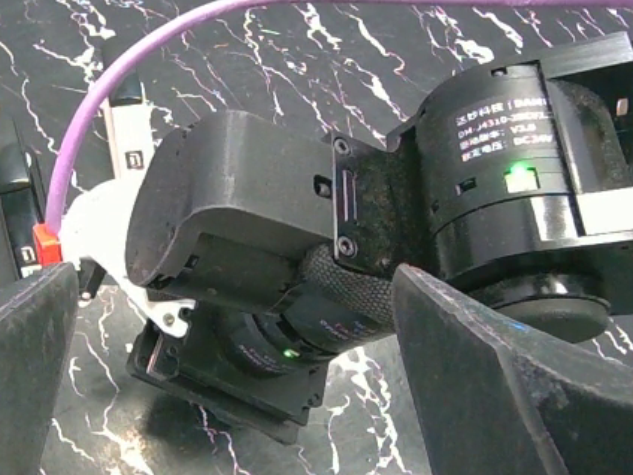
[request] Tell me how much more distant the surface at [172, 105] is than the surface at [515, 417].
[reply] 0.400 meters
[request] The surface at [52, 139] is how far from the camera?
[reply] 0.449 meters
[request] How far does the camera sit from the surface at [17, 88]?
[reply] 0.462 meters
[request] Give me the range from the camera to the surface at [287, 420].
[reply] 0.306 meters
[request] By what amount is the surface at [544, 197] deeper than the surface at [24, 444]?
[reply] 0.054 meters
